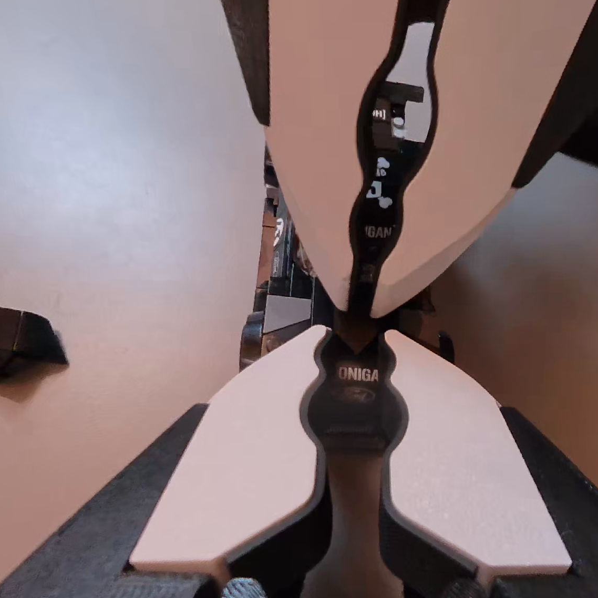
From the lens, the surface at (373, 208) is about 16.5 centimetres away.
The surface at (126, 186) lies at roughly 21.6 centimetres from the camera.
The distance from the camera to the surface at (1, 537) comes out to 14.1 centimetres.
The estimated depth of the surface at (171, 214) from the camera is 21.0 centimetres.
